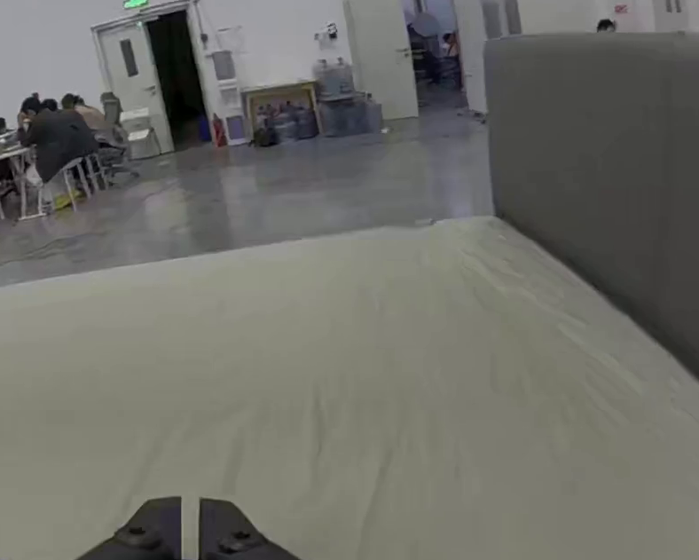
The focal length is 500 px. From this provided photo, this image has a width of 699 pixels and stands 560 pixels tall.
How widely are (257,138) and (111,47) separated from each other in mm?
2542

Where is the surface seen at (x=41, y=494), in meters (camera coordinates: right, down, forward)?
(-0.410, 0.306, 0.564)

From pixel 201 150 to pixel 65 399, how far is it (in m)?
6.639

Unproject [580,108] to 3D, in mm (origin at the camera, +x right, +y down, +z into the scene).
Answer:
(488, -336, 953)

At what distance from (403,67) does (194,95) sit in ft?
10.229

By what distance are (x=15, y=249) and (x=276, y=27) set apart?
484.9 cm

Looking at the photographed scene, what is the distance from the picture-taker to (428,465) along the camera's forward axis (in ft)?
2.069

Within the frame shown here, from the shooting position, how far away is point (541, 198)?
1.191 m

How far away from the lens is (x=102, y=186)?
5380 mm

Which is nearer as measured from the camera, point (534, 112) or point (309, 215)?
point (534, 112)

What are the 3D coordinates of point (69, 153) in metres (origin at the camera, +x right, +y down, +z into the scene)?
(-2.704, -1.305, 4.361)

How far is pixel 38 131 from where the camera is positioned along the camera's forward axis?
159.50 inches

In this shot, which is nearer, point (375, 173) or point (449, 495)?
point (449, 495)

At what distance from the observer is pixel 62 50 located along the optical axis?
5.928m

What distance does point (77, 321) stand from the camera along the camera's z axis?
1062mm

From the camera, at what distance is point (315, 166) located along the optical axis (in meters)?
5.011

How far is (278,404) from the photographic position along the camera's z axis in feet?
2.498

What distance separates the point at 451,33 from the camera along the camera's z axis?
728.9 centimetres

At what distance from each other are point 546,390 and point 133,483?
2.038 feet

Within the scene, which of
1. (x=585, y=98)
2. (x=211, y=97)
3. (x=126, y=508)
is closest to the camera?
(x=126, y=508)

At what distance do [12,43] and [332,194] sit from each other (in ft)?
18.598

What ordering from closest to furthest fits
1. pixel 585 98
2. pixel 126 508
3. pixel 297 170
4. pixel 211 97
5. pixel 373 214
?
1. pixel 126 508
2. pixel 585 98
3. pixel 373 214
4. pixel 297 170
5. pixel 211 97
